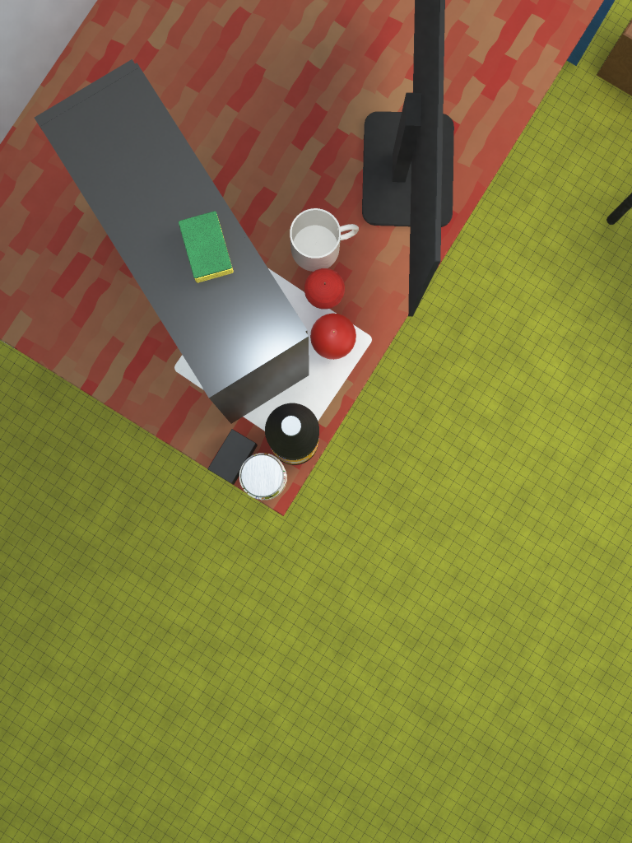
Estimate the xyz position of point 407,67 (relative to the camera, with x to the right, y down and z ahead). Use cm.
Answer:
(17.5, -67.7, 189.8)

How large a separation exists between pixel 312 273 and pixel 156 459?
109.6 centimetres

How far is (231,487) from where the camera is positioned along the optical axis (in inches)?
107.60

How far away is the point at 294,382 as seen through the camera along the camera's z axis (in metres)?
1.809

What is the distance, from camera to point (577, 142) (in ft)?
9.292

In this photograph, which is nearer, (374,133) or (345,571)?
(374,133)

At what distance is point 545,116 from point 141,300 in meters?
1.534

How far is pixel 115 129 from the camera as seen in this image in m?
1.472

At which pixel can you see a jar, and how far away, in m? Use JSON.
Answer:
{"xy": [262, 477], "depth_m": 1.716}

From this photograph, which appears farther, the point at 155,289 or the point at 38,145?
the point at 38,145

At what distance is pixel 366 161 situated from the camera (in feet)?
6.133

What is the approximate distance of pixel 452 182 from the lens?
1866 mm

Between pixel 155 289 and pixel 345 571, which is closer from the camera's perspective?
pixel 155 289

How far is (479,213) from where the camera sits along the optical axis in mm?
2811

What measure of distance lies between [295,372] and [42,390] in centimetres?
128.1

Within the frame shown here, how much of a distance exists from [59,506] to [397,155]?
1.468m

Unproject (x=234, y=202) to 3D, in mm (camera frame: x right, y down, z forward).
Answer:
(-154, -412, 1871)

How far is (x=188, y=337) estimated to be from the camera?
4.733ft

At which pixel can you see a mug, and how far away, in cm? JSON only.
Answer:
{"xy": [317, 239], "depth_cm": 186.1}
